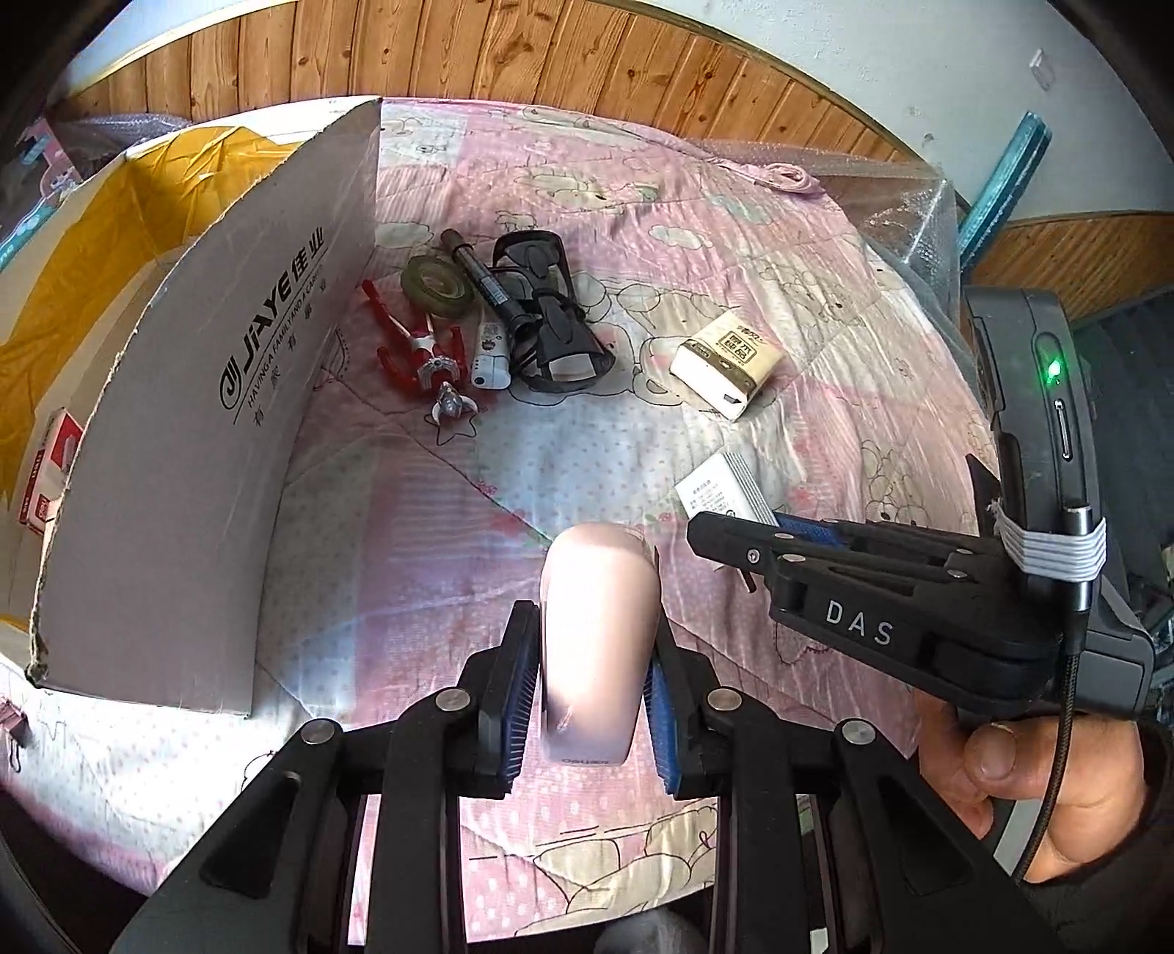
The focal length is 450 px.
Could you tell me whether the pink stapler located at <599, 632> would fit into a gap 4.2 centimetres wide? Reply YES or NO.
YES.
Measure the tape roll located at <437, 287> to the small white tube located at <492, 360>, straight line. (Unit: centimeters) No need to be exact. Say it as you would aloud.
Eight centimetres.
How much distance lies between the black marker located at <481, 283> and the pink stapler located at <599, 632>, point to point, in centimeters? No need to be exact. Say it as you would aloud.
Twenty-three centimetres.
